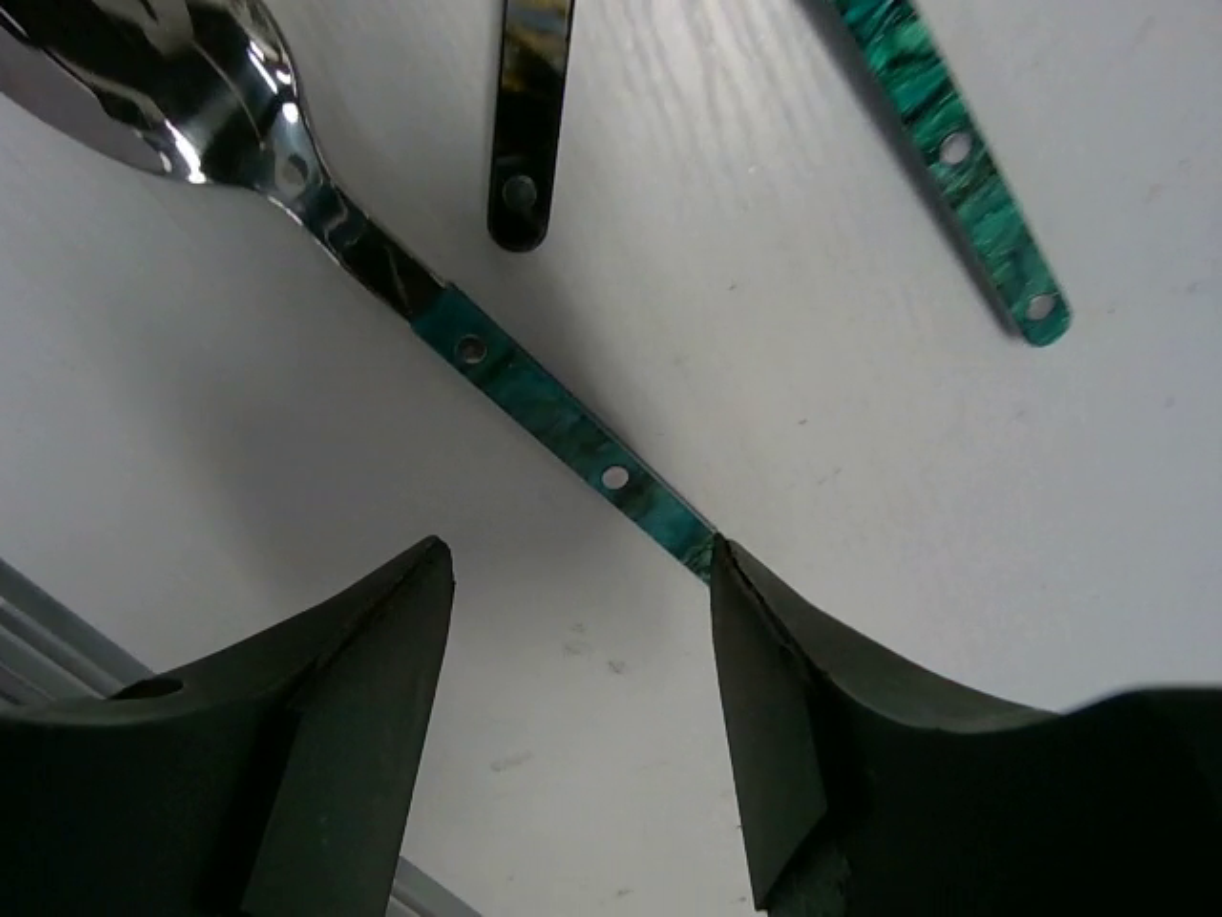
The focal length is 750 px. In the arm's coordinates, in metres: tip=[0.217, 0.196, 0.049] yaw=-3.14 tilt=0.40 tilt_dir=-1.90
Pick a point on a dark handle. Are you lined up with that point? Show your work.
Dark handle: pixel (527, 115)
Spot straight below the gripper: (566, 467)
Offset right in the picture ≈ -0.006 m
Offset up in the picture ≈ 0.077 m
Picture right, in the arm's axes = (cos(yaw), sin(yaw)) = (cos(-3.14), sin(-3.14)) = (-1.000, -0.002)
Picture up, in the arm's axes = (-sin(yaw), cos(yaw)) = (0.002, -1.000)
Move = offset right × picture right + offset up × picture up = -0.006 × (-1.000, -0.002) + 0.077 × (0.002, -1.000) = (0.006, -0.077) m
Goal = tip + move = (0.217, 0.196) + (0.006, -0.077) = (0.223, 0.119) m
Distance to move = √(0.006² + (-0.077)²) = 0.077 m
Lined up (within 0.02 m)? 0.077 ≥ 0.02, so no
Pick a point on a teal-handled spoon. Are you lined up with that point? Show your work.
Teal-handled spoon: pixel (545, 405)
Spot straight below the gripper: (566, 467)
Offset right in the picture ≈ -0.005 m
Offset up in the picture ≈ 0.017 m
Picture right, in the arm's axes = (cos(yaw), sin(yaw)) = (cos(-3.14), sin(-3.14)) = (-1.000, -0.002)
Picture up, in the arm's axes = (-sin(yaw), cos(yaw)) = (0.002, -1.000)
Move = offset right × picture right + offset up × picture up = -0.005 × (-1.000, -0.002) + 0.017 × (0.002, -1.000) = (0.005, -0.017) m
Goal = tip + move = (0.217, 0.196) + (0.005, -0.017) = (0.222, 0.179) m
Distance to move = √(0.005² + (-0.017)²) = 0.018 m
Lined up (within 0.02 m)? 0.018 < 0.02, so yes
